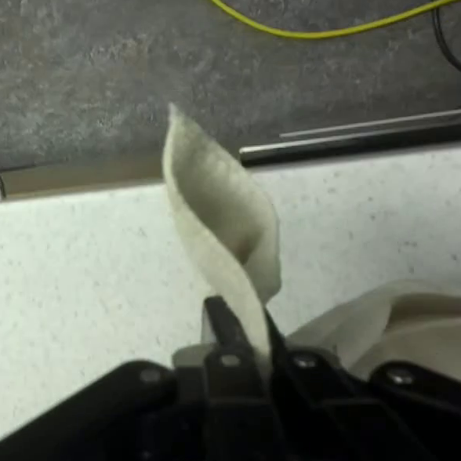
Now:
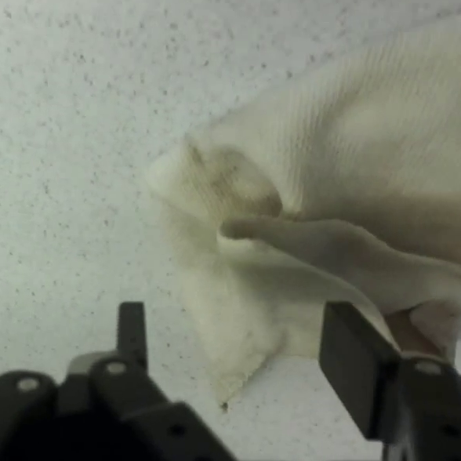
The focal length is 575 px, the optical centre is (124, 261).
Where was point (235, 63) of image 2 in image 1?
hidden
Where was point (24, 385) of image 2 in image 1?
on the gripper
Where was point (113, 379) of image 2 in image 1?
on the gripper
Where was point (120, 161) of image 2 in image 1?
out of view
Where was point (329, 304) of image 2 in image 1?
on the gripper
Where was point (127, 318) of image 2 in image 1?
on the gripper
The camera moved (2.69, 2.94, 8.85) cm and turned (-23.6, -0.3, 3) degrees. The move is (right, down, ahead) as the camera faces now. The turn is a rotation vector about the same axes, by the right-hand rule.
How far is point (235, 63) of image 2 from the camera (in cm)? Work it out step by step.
In image 1: hidden, so can't triangulate
Depth by eye ≈ 21.7 cm
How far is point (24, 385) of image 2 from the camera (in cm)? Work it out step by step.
In image 1: it moves with the camera, so can't triangulate
Depth by eye ≈ 11.5 cm
